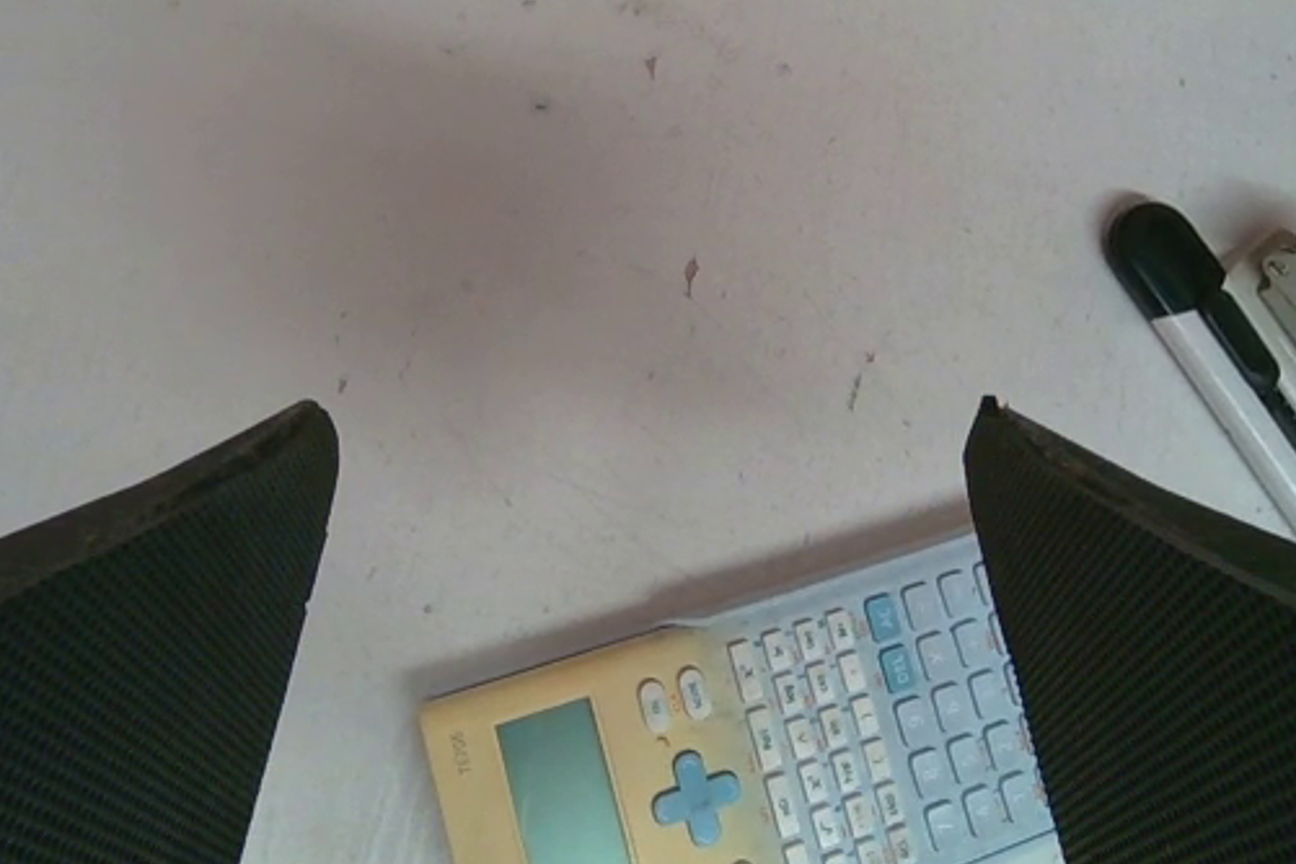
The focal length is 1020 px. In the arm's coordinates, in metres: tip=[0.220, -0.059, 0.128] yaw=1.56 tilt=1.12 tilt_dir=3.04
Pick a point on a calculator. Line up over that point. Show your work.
Calculator: at (800, 756)
Going straight down, the gripper lands at: (561, 477)
Gap right in the image ≈ 0.058 m
Gap up in the image ≈ -0.068 m
Image right, in the arm's axes = (cos(yaw), sin(yaw)) = (cos(1.56), sin(1.56)) = (0.011, 1.000)
Image up, in the arm's axes = (-sin(yaw), cos(yaw)) = (-1.000, 0.011)
Move = gap right × image right + gap up × image up = 0.058 × (0.011, 1.000) + (-0.068) × (-1.000, 0.011) = (0.069, 0.057) m
New position = tip + move = (0.220, -0.059) + (0.069, 0.057) = (0.289, -0.002) m
Length of the move = √(0.069² + 0.057²) = 0.089 m
Lined up before the move (within 0.02 m)? 0.089 ≥ 0.02, so no
